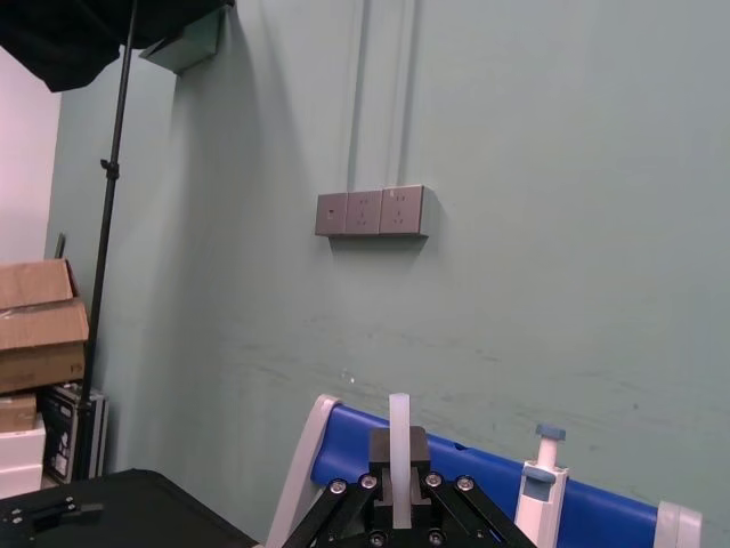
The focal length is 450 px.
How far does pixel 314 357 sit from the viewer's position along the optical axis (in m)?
0.974

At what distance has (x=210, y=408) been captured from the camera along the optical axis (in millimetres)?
1214

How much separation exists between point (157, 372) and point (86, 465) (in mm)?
308

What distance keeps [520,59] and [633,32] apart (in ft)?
0.530

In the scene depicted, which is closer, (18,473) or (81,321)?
(18,473)

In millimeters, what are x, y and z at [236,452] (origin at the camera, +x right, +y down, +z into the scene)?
(-334, 431, 1124)

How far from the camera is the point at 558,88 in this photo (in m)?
0.687

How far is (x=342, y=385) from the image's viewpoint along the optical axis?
3.008ft

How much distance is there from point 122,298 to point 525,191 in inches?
58.00

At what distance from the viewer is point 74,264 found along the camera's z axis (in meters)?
1.985

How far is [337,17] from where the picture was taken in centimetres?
101.4

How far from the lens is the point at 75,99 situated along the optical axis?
2143 mm

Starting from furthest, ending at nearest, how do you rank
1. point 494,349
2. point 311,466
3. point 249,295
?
point 249,295 → point 494,349 → point 311,466

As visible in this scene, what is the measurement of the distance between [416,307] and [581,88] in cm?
43.5

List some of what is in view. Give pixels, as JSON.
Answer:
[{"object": "stirring rod", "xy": [400, 417]}]

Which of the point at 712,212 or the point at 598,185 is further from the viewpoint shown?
the point at 598,185

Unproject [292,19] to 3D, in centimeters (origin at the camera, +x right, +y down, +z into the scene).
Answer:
(-19.3, -65.5, 111.8)

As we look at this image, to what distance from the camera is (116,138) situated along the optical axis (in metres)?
1.058
